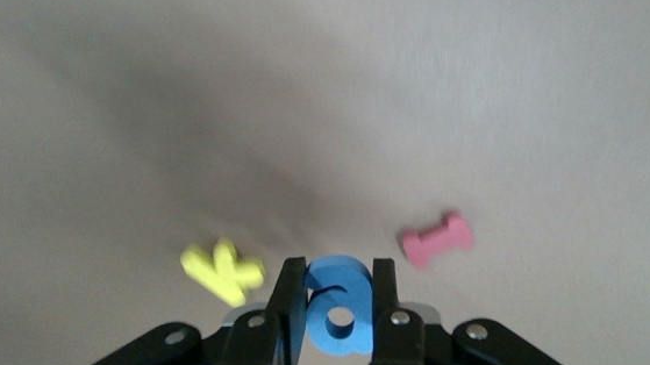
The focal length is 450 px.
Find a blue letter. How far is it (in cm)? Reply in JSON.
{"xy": [337, 305], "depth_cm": 14.4}
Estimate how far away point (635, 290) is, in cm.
21.9
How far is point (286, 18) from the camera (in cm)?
19.2
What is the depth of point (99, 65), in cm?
19.2
